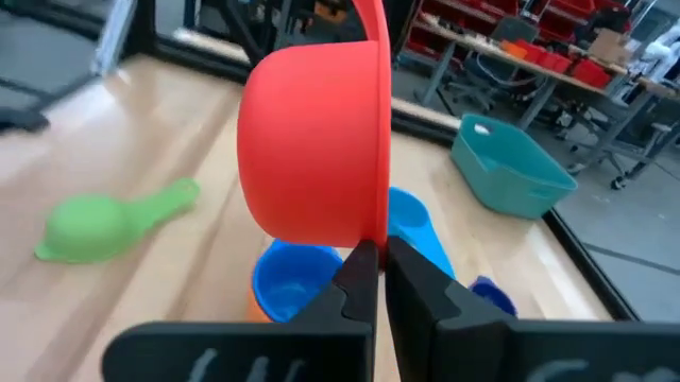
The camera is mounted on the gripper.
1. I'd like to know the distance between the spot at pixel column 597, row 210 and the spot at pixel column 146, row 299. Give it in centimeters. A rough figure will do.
Best guess: 335 cm.
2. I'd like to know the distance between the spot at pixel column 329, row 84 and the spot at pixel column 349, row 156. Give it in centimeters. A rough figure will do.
Best guess: 2 cm.
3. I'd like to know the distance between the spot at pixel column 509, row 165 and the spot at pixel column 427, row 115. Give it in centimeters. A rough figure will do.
Best guess: 21 cm.
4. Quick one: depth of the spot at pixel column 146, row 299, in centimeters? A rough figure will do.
Around 26 cm.
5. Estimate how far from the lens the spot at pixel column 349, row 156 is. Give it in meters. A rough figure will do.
0.10 m.
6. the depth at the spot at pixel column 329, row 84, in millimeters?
Depth: 103 mm.
